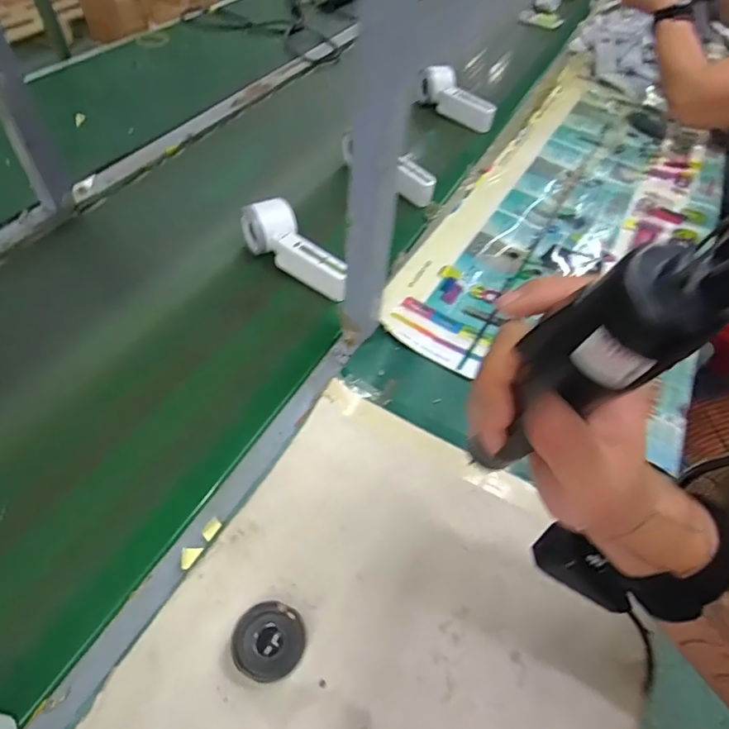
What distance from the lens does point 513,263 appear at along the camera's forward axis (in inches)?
25.49

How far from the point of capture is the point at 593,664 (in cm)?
36.8

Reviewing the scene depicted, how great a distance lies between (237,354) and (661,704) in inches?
21.37

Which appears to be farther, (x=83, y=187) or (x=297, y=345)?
(x=83, y=187)

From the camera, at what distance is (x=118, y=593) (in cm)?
37.0

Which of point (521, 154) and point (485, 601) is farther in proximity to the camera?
point (521, 154)

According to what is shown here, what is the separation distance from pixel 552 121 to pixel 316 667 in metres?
0.965

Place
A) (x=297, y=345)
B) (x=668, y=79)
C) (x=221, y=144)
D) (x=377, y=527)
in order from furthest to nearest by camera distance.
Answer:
(x=668, y=79) → (x=221, y=144) → (x=297, y=345) → (x=377, y=527)

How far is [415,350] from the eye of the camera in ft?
1.760

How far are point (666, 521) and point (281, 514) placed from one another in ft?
0.900

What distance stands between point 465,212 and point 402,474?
427 mm

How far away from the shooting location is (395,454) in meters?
0.457

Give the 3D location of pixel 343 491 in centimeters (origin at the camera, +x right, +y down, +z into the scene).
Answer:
(-1.8, 10.9, 42.4)

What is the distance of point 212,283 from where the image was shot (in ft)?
2.029

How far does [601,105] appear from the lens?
98.6 centimetres

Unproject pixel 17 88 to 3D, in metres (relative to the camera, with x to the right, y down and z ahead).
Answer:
(-0.384, -0.306, 0.545)

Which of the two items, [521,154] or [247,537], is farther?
[521,154]

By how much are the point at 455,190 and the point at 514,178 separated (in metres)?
0.106

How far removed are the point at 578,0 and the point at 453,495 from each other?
69.76 inches

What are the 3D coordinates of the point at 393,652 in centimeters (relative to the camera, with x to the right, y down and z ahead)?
(2.1, 20.9, 35.7)

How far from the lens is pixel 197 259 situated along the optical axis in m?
0.801

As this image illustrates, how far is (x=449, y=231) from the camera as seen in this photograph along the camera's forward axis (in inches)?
26.73

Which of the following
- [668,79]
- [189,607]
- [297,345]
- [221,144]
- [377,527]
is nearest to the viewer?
[189,607]
